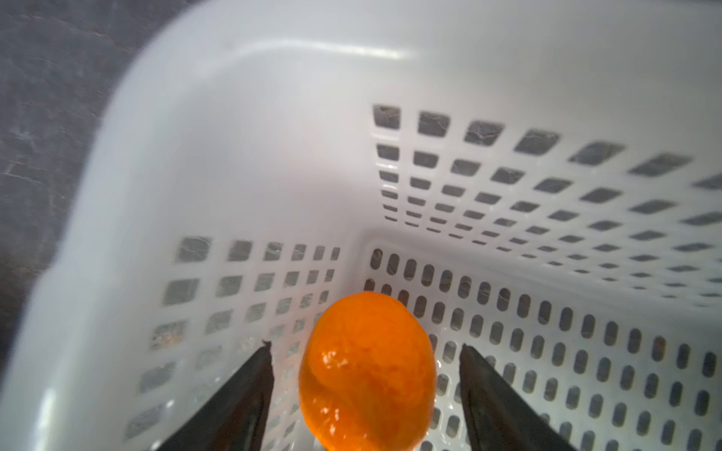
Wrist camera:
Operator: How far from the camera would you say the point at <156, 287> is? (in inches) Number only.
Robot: 2.3
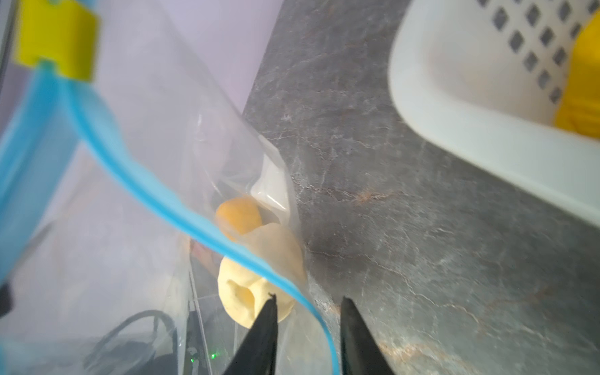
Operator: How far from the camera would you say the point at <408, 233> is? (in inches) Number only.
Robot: 6.8
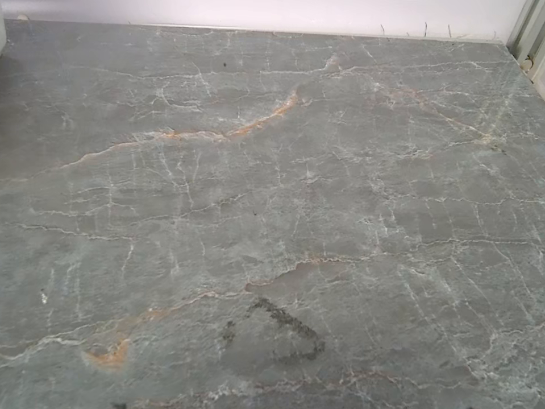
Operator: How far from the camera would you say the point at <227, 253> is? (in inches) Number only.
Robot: 8.4
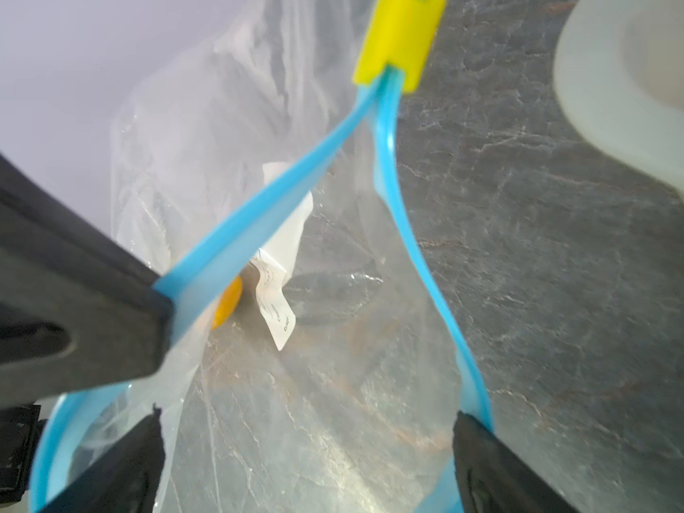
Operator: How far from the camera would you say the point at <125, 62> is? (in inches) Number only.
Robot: 17.2
